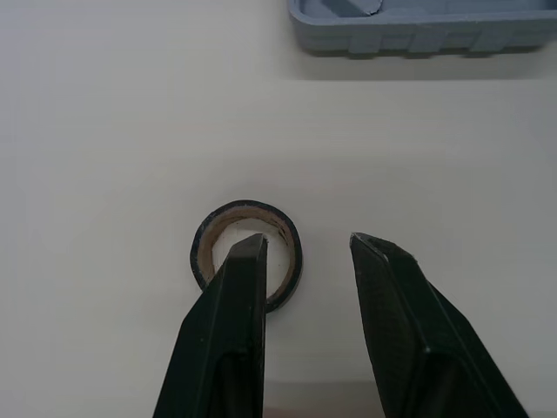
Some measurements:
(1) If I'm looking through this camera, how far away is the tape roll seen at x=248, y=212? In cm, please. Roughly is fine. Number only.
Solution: 13
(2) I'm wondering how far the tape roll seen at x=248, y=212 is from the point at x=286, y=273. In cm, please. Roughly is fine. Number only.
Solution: 3
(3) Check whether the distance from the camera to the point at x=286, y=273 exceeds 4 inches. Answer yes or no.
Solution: yes
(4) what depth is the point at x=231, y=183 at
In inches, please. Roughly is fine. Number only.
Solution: 5
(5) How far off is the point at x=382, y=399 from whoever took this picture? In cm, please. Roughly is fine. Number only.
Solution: 7
